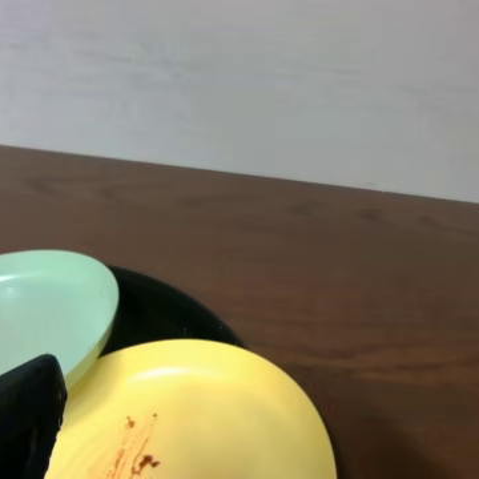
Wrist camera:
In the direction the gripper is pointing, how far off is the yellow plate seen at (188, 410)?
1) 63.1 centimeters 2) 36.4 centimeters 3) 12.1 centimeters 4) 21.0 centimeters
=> 3
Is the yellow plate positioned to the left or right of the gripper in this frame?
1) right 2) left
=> 2
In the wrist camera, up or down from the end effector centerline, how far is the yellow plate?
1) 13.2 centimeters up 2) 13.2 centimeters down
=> 2
